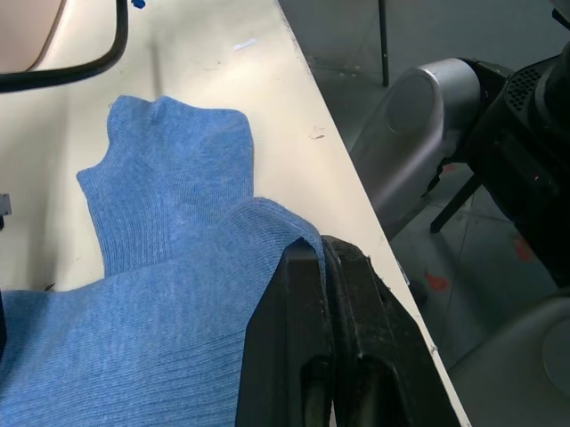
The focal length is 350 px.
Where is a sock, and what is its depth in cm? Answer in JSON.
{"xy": [175, 168], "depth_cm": 16.9}
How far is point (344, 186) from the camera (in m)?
0.168
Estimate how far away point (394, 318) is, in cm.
6.5
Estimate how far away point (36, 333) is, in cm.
13.3
